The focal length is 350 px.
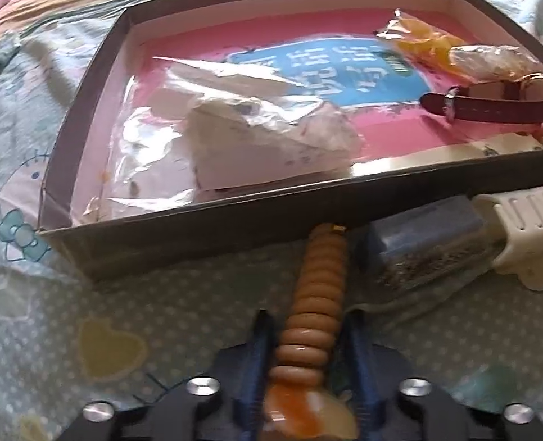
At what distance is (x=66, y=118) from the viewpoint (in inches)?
5.83

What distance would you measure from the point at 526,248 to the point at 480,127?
0.098 m

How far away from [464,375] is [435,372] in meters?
0.012

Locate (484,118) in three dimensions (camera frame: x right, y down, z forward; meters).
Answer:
(0.113, -0.057, 0.156)

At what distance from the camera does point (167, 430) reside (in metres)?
0.060

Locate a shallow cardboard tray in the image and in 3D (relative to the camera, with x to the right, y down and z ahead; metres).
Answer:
(218, 224), at (-0.018, 0.001, 0.115)

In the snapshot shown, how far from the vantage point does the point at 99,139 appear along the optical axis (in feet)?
0.568

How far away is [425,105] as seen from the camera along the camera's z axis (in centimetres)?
17.4

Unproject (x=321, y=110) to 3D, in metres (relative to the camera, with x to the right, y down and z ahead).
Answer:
(0.021, -0.047, 0.143)

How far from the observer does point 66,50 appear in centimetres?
27.9

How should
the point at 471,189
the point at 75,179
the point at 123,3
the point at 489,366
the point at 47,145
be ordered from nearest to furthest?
the point at 489,366
the point at 471,189
the point at 75,179
the point at 47,145
the point at 123,3

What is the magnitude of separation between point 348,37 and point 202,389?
0.798 feet

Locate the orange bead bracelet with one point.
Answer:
(316, 303)

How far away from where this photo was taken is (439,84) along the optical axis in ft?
0.619

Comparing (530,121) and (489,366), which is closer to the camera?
(489,366)

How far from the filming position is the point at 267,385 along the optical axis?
9.0cm

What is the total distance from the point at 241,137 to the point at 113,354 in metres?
0.097

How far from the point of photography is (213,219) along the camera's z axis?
11.2 cm

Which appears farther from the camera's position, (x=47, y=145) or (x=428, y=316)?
(x=47, y=145)
